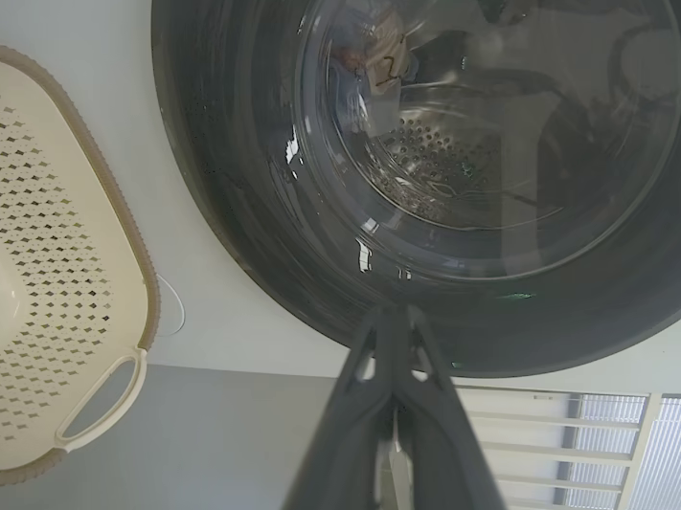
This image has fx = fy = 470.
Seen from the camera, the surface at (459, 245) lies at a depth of 0.42 meters.
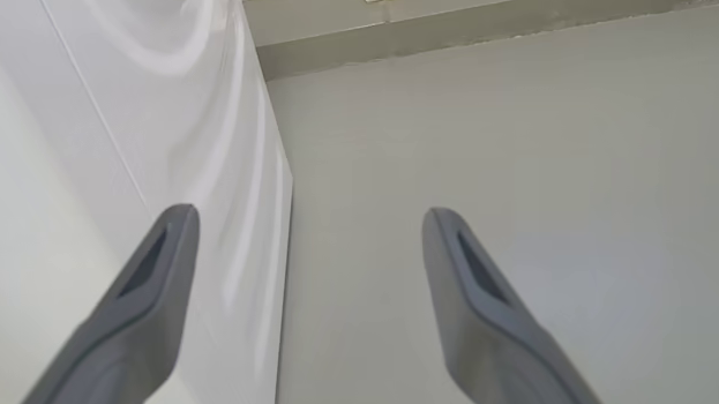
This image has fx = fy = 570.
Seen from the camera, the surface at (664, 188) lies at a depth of 0.69 meters.
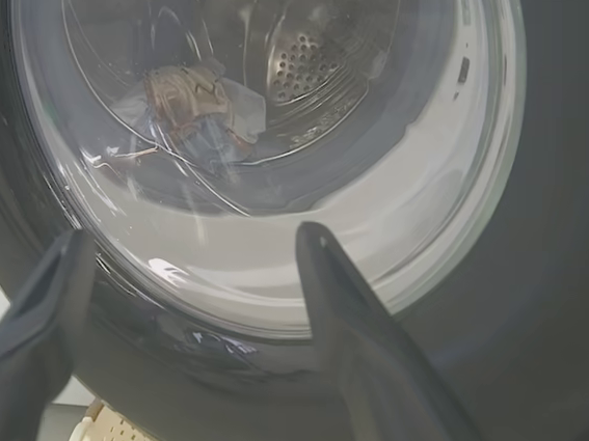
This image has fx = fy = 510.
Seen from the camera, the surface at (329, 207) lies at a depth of 0.45 meters.
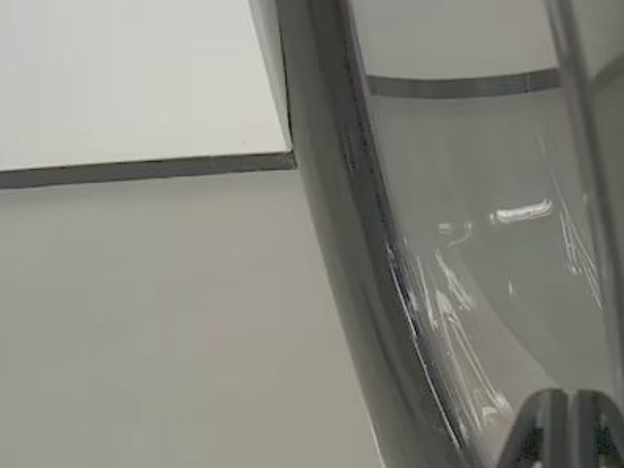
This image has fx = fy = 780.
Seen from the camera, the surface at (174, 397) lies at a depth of 1.03 meters.
